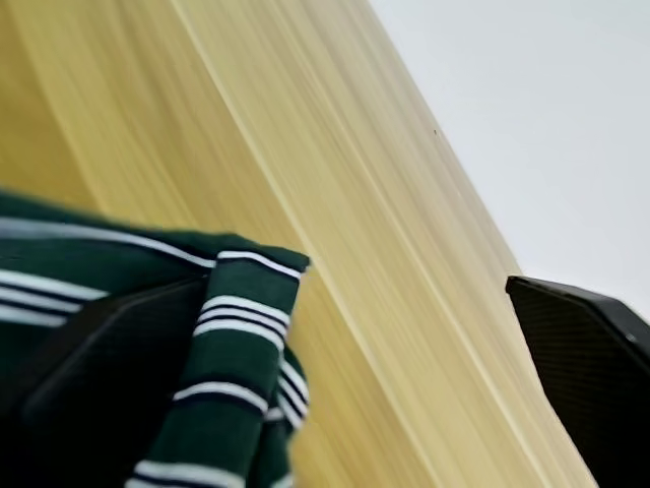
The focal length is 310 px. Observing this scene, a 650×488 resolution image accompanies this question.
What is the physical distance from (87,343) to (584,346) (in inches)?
3.69

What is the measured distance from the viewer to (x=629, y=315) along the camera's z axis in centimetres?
6.3

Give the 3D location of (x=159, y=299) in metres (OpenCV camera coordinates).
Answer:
(-0.038, 0.009, 0.070)

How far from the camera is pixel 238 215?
5.02 inches

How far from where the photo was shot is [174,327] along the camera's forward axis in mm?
73

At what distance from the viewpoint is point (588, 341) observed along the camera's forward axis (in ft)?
0.198

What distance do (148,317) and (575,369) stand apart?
0.091 m

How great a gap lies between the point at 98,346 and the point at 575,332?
3.67 inches

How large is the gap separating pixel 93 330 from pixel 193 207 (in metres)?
0.068

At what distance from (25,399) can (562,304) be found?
10.2 centimetres

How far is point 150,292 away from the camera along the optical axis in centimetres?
6.9

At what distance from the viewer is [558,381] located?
72 mm

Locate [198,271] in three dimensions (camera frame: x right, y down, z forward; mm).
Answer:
(-39, 4, 94)

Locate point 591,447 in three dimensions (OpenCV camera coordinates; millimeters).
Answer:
(55, 39, 63)

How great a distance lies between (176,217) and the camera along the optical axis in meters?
0.109

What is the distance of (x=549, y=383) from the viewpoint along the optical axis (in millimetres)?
76

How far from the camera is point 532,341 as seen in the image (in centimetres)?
8.3
